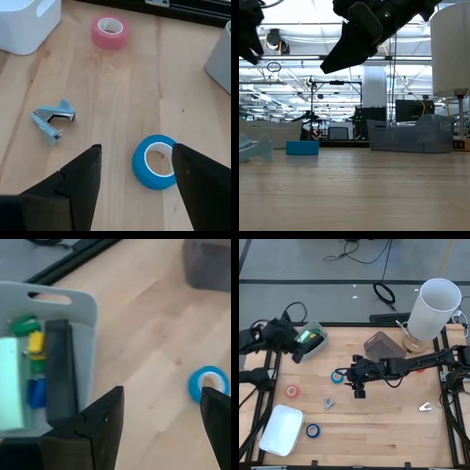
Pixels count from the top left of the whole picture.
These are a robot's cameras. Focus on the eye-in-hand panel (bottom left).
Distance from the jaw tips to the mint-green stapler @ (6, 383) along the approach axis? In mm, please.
About 122 millimeters, forward only.
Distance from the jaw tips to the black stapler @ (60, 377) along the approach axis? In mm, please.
About 130 millimeters, forward only.
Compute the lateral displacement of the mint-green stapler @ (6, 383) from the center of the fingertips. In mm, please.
About 172 millimeters left, I think.
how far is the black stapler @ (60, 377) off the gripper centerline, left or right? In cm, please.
For the black stapler @ (60, 377): 10.9 centimeters left.
